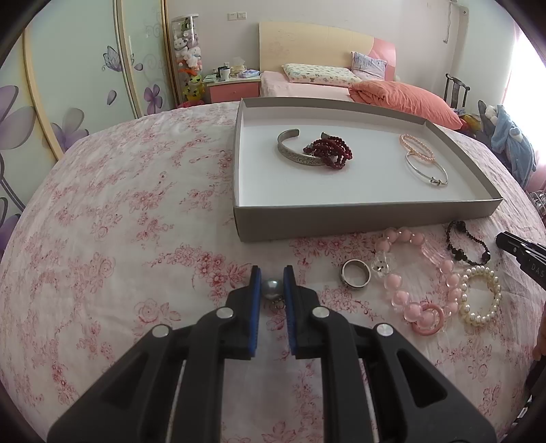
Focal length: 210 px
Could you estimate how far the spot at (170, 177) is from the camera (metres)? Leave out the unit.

0.192

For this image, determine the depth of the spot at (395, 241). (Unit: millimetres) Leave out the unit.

144

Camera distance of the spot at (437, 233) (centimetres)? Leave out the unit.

15.0

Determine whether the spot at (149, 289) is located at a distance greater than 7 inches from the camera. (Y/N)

N

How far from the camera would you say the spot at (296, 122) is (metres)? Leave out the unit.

0.261

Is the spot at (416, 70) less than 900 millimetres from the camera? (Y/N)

N

